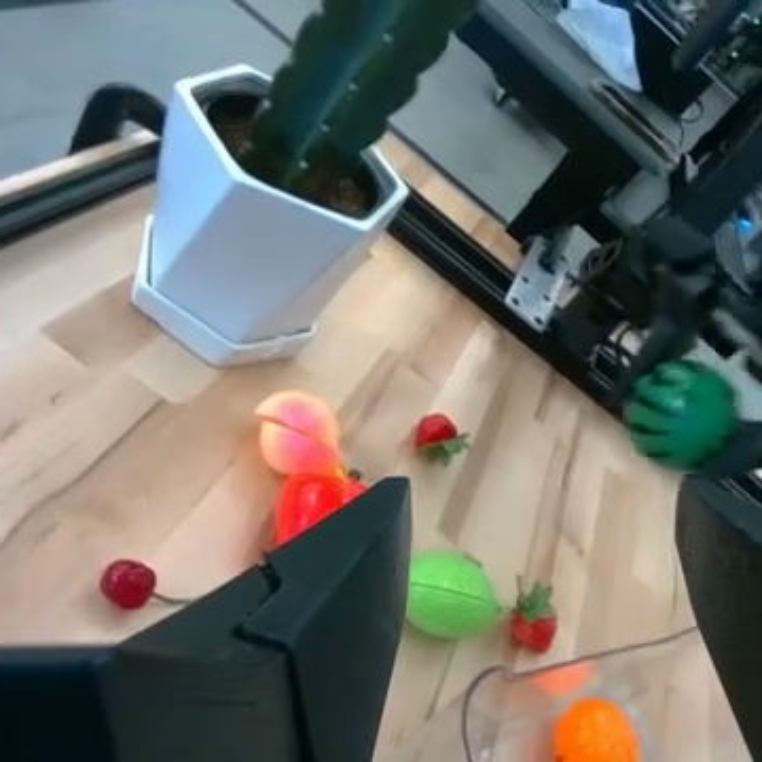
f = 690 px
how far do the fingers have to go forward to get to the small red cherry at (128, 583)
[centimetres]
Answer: 16.7
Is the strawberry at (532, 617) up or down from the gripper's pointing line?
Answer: down
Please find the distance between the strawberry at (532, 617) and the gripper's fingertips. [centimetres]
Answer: 36.8
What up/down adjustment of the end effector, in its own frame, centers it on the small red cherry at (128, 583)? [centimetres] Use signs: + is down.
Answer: 13.6
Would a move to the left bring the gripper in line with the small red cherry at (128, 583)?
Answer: Yes
